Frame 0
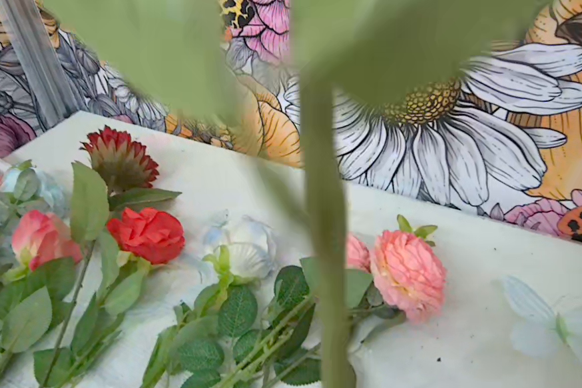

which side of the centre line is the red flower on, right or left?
Left.

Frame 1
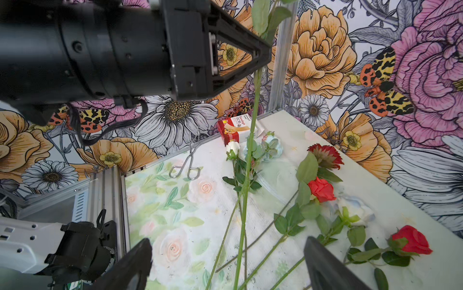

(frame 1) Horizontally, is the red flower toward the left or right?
Right.

